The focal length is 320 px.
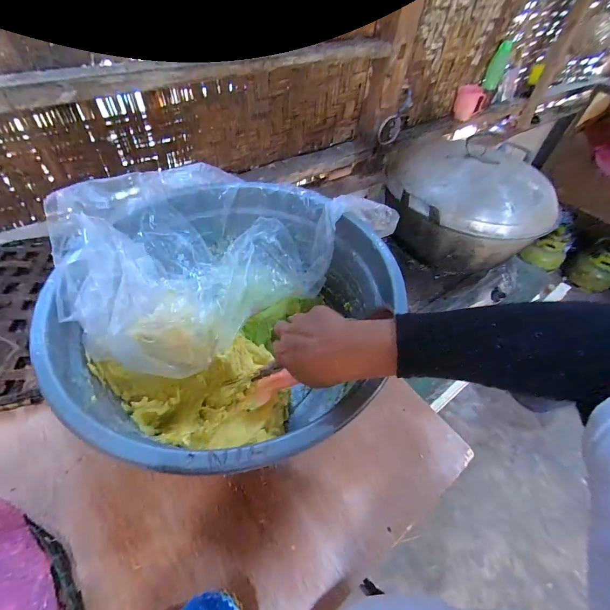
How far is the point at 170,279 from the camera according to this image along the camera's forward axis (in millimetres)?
453

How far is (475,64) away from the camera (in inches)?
49.31

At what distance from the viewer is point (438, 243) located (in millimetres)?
779

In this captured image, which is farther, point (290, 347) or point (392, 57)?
point (392, 57)

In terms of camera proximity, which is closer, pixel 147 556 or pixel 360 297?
pixel 147 556

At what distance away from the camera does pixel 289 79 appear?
2.900 ft

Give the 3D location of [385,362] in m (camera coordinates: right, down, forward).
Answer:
(0.064, 0.046, 0.256)

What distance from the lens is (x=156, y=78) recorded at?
0.640 meters

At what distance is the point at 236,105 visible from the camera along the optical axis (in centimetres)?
83.5

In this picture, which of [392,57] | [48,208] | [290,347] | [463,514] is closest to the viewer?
[290,347]

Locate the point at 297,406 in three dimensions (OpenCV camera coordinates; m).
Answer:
(-0.012, 0.152, 0.478)

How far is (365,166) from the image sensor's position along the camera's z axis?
114.9 centimetres

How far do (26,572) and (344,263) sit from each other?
51.6cm

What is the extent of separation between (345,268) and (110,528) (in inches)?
17.67

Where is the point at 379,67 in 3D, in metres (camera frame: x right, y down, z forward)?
(0.220, -0.700, 0.942)

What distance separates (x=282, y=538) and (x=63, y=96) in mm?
776

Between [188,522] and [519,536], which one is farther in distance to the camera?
[519,536]

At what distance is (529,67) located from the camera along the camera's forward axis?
4.822 feet

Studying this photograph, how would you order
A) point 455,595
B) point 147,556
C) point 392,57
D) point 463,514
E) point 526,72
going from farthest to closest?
1. point 526,72
2. point 463,514
3. point 455,595
4. point 392,57
5. point 147,556

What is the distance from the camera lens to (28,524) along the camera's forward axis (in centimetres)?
34.7

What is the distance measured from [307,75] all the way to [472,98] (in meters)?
0.749

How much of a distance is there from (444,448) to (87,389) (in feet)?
1.464

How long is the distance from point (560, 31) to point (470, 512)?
206.0cm
